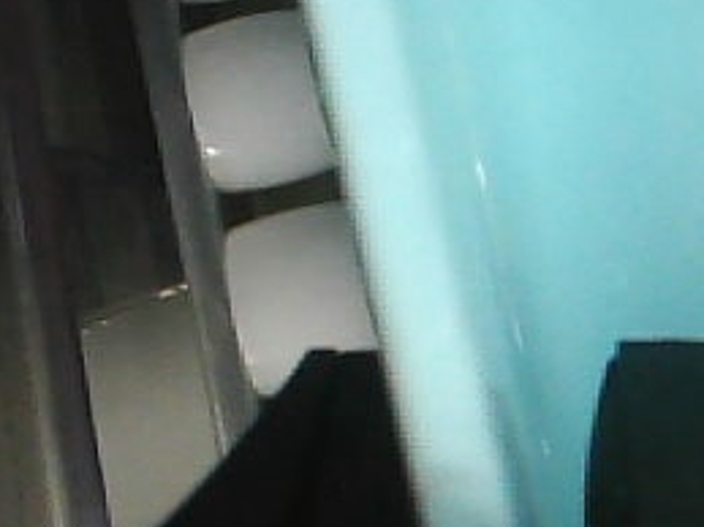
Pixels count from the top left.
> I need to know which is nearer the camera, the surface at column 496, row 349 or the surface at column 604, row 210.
surface at column 496, row 349
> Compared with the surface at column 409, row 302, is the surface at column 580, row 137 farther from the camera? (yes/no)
yes
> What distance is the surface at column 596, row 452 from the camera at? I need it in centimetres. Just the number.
10.0
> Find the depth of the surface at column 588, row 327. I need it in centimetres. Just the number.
20.2
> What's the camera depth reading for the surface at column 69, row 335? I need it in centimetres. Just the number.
24.1
